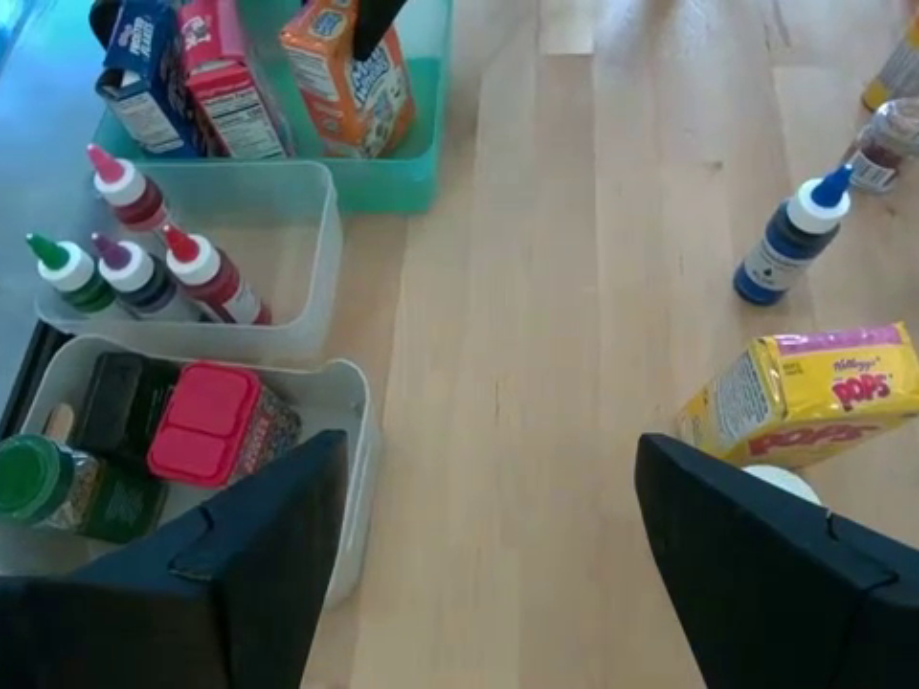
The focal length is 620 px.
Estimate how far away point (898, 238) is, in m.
0.427
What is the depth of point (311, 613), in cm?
8.8
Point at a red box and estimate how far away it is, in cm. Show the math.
Location: (224, 83)
Edge pixels: (195, 97), (257, 71)
Apparent size = √((257 − 195)² + (97 − 71)²) = 67 px
Physical size ≈ 4.3 cm
Depth = focal length × physical size ÷ apparent size = 620 × 4.3 ÷ 67 = 39.8 cm
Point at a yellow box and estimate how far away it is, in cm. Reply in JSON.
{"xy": [816, 391], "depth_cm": 26.5}
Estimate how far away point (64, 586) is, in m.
0.038
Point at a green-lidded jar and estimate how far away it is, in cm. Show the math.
Location: (46, 487)
Edge pixels: (62, 529), (77, 450)
Apparent size = √((77 − 62)² + (529 − 450)²) = 80 px
Physical size ≈ 4.0 cm
Depth = focal length × physical size ÷ apparent size = 620 × 4.0 ÷ 80 = 31.0 cm
